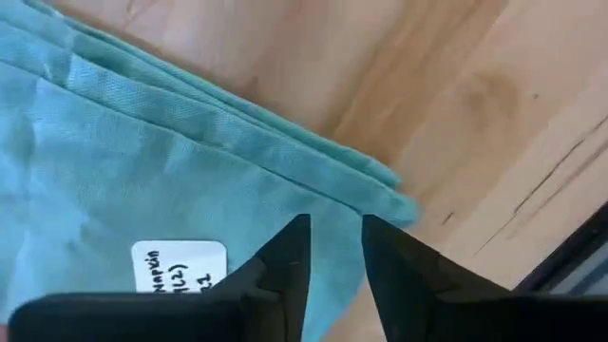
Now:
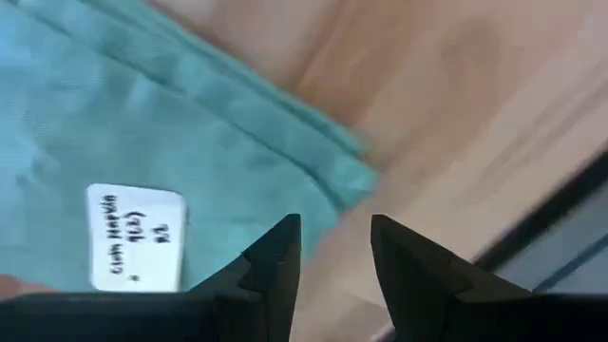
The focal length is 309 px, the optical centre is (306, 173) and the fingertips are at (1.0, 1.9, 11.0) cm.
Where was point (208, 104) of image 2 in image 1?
[244, 154]
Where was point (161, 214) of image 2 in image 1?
[203, 264]
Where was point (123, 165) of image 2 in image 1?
[165, 222]
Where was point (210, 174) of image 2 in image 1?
[249, 219]
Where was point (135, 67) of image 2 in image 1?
[171, 128]
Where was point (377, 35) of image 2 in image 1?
[406, 86]
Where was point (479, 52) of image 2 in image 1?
[499, 98]
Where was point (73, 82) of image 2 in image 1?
[115, 149]
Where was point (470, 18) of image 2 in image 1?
[489, 68]
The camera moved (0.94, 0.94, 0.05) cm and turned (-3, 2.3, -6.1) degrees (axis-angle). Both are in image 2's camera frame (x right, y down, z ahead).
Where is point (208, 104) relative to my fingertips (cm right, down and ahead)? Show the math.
Same point in image 1: (244, 154)
Lens distortion: small
Corrected for the turn = (244, 154) rotated by (3, -2.3, 6.1) degrees = (234, 130)
Disparity in x = 234 - 208 = 26 px
Pixels from centre = 234 - 306 = -72 px
Depth = (focal length × move right - pixels from centre × move ahead) / disparity = (309 × 0.94 - (-72) × 0.05) / 26 = (290.46 - (-3.6)) / 26 = 294.06 / 26 = 11.3 cm
Right of the camera = (x - centre x) × depth / focal length = (208 - 306) × 11.3 / 309 = -3.6 cm
Down from the camera = (y - centre y) × depth / focal length = (104 - 173) × 11.3 / 309 = -2.5 cm
From the fingertips = (right, down, depth) - fingertips = (-3.6, -2.5, 11.3) - (1.0, 1.9, 11.0) = (-4.6, -4.4, 0.3) cm
Between the fingers? no
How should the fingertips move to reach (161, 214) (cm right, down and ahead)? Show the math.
Same point in image 1: (203, 264)
Lens distortion: small
Corrected for the turn = (203, 264) rotated by (3, -2.3, 6.1) degrees = (182, 236)
Disparity in y = 236 - 214 = 22 px
Pixels from centre = 236 - 173 = 63 px
Depth = (focal length × move down - pixels from centre × move ahead) / disparity = (309 × 0.94 - 63 × 0.05) / 22 = (290.46 - 3.15) / 22 = 287.31 / 22 = 13.1 cm
Right of the camera = (x - centre x) × depth / focal length = (161 - 306) × 13.1 / 309 = -6.1 cm
Down from the camera = (y - centre y) × depth / focal length = (214 - 173) × 13.1 / 309 = 1.7 cm
From the fingertips = (right, down, depth) - fingertips = (-6.1, 1.7, 13.1) - (1.0, 1.9, 11.0) = (-7.1, -0.2, 2.1) cm
Between the fingers? no
